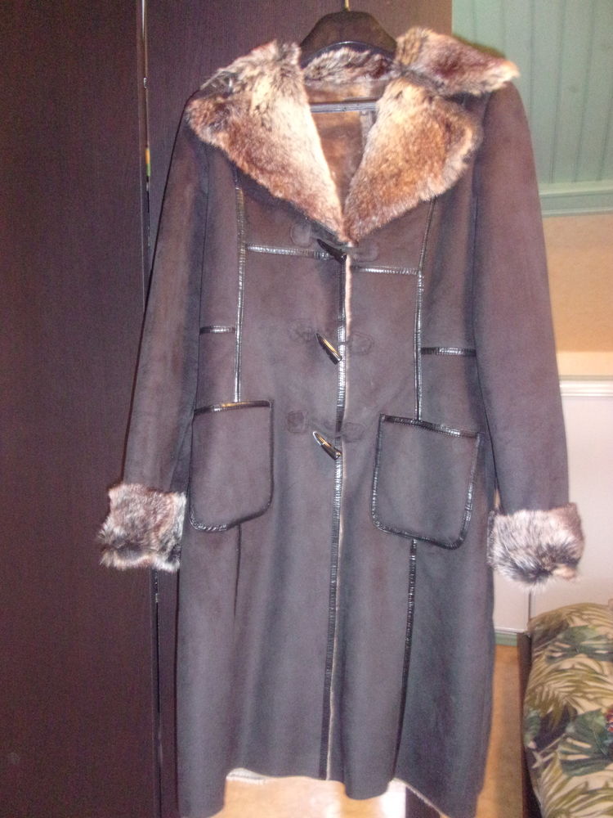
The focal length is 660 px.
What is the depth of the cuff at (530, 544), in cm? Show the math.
Endpoints: (487, 544), (585, 544)
True span ~ 14.2 cm
Span in pixels = 585 - 487 = 98 px
Distance = focal length * true span / span in pixels = 660 * 14.2 / 98 = 95.6 cm
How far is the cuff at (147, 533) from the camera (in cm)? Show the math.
Endpoints: (138, 483), (138, 568)
True span ~ 12.6 cm
Span in pixels = 568 - 483 = 85 px
Distance = focal length * true span / span in pixels = 660 * 12.6 / 85 = 97.8 cm
